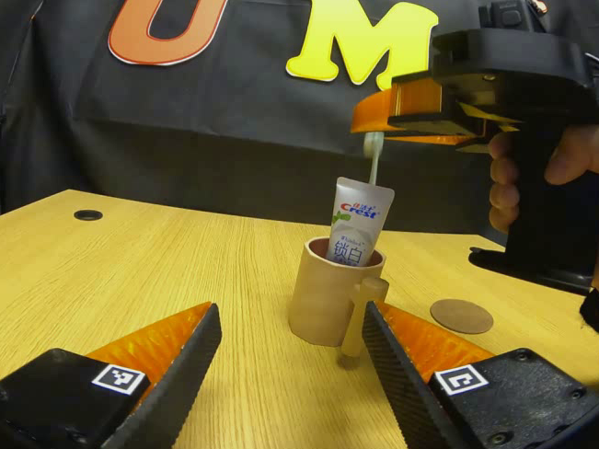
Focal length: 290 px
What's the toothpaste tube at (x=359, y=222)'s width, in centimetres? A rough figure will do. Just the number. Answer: 4
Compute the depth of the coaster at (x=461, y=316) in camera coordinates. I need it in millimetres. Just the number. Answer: 290
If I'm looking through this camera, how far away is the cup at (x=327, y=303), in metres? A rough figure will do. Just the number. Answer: 0.22
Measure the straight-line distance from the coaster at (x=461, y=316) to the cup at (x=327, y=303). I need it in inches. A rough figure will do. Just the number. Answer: 8
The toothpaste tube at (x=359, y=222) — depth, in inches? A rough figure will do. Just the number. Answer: 8
